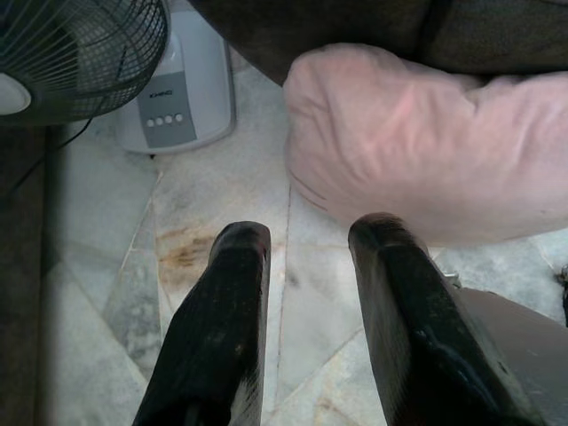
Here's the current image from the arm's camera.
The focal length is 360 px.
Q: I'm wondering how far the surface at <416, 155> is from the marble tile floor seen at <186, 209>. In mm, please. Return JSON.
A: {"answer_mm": 456}
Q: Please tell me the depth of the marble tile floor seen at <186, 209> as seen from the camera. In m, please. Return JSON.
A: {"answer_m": 0.67}
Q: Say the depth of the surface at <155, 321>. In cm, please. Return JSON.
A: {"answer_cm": 69}
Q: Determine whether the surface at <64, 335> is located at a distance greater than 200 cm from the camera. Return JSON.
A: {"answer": false}
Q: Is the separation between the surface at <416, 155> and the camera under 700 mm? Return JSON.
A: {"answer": true}
